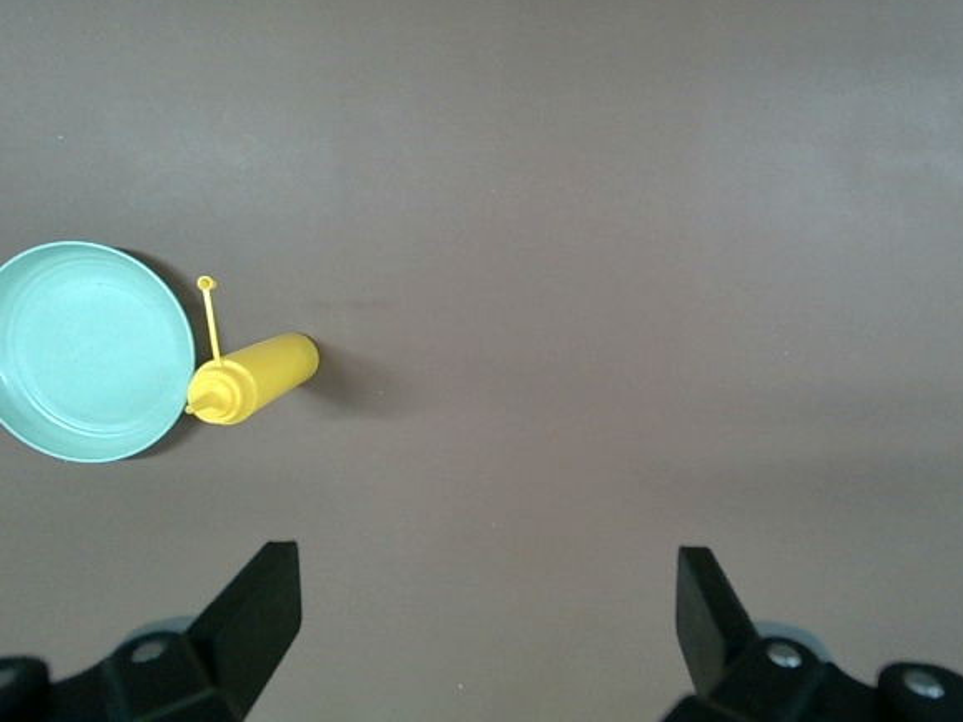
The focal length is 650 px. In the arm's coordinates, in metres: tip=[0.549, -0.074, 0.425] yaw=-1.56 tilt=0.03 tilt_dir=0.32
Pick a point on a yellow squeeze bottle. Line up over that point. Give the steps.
Yellow squeeze bottle: at (238, 381)
Spot straight below the gripper: (523, 348)
Offset right in the picture ≈ -0.196 m
Offset up in the picture ≈ -0.004 m
Picture right, in the arm's axes = (cos(yaw), sin(yaw)) = (cos(-1.56), sin(-1.56)) = (0.011, -1.000)
Picture up, in the arm's axes = (-sin(yaw), cos(yaw)) = (1.000, 0.011)
Move = offset right × picture right + offset up × picture up = -0.196 × (0.011, -1.000) + (-0.004) × (1.000, 0.011) = (-0.006, 0.196) m
Target = tip + move = (0.549, -0.074) + (-0.006, 0.196) = (0.543, 0.122) m
Length of the move = √((-0.006)² + 0.196²) = 0.196 m
Lined up before the move (within 0.02 m)? 0.196 ≥ 0.02, so no
